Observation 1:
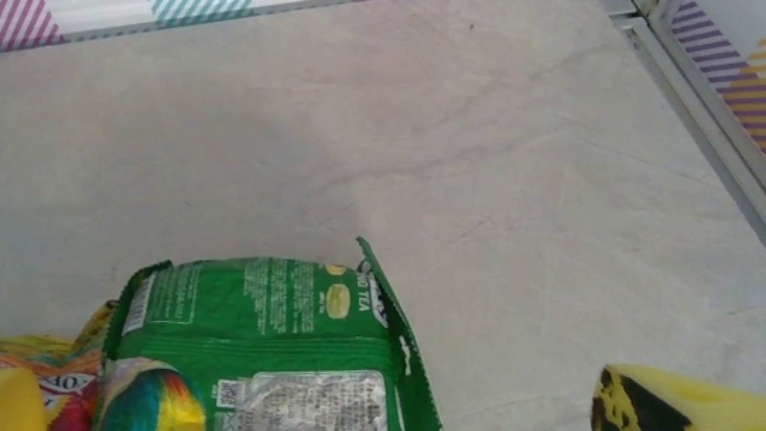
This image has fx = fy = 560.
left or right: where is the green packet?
left
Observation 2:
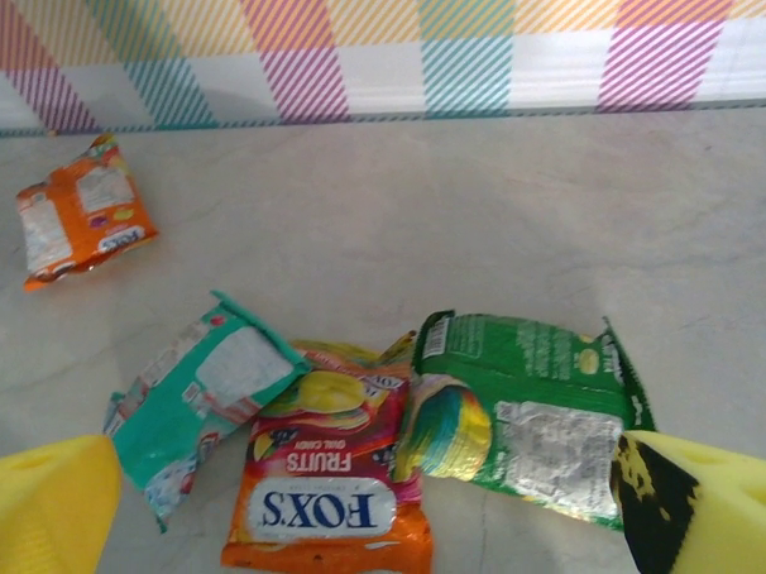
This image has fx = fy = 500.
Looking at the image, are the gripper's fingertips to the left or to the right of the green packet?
left
